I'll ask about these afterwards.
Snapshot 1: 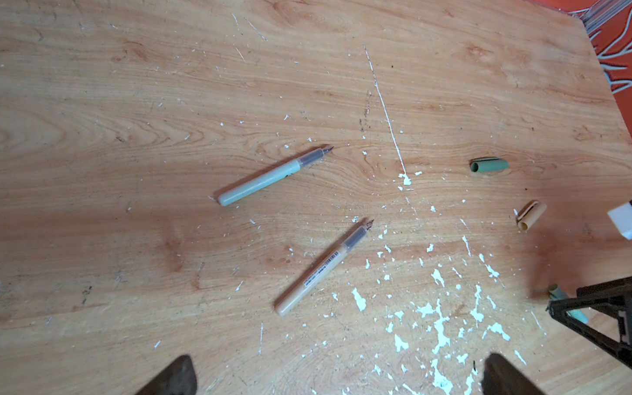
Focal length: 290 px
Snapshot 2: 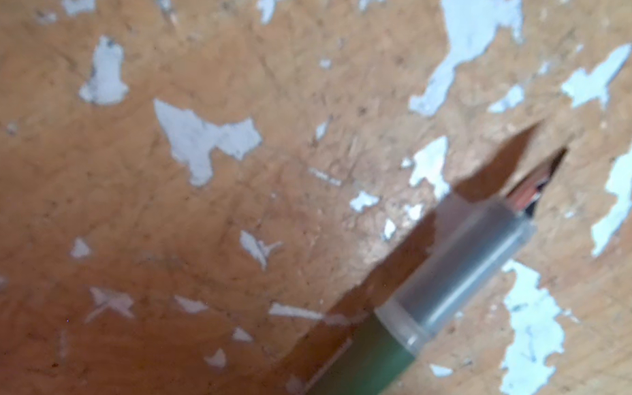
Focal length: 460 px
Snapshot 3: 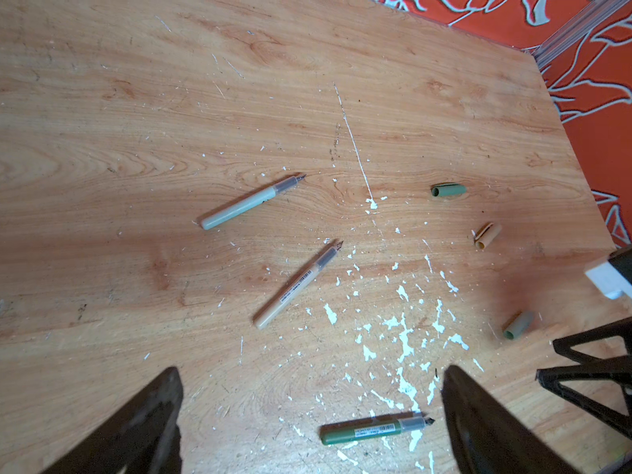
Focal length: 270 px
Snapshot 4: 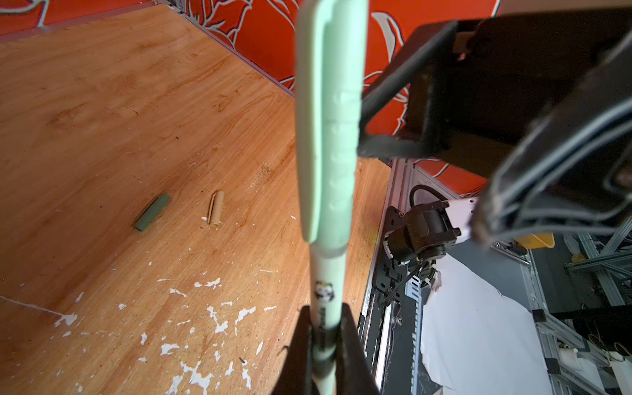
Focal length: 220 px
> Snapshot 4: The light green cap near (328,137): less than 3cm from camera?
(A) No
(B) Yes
(A) No
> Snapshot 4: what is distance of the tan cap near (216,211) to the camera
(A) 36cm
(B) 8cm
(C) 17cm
(A) 36cm
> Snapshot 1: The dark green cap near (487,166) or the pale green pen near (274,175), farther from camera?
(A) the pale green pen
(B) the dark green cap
(B) the dark green cap
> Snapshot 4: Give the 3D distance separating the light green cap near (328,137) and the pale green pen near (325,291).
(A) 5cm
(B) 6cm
(A) 5cm
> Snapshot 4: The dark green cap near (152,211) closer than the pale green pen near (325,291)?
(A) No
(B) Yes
(A) No
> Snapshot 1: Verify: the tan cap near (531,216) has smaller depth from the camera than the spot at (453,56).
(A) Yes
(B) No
(A) Yes
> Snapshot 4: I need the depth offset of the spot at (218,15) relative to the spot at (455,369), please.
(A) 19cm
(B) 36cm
(A) 19cm
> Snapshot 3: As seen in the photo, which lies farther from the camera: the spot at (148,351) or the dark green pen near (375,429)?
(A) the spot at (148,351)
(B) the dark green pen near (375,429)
(B) the dark green pen near (375,429)
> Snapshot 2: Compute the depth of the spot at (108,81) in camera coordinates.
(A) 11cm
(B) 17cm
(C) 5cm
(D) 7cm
(D) 7cm
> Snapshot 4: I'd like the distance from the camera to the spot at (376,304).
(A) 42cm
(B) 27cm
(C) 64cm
(A) 42cm
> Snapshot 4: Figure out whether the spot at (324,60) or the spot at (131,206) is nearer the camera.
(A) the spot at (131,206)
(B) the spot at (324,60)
(B) the spot at (324,60)
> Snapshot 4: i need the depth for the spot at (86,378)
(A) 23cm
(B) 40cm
(A) 23cm
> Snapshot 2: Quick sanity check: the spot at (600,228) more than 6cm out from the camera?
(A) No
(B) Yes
(B) Yes
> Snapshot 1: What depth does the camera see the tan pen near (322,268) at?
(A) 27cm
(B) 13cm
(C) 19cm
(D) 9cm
(A) 27cm
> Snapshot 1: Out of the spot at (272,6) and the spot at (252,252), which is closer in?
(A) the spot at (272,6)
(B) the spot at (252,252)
(B) the spot at (252,252)
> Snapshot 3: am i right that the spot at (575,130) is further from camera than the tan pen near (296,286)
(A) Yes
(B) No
(A) Yes
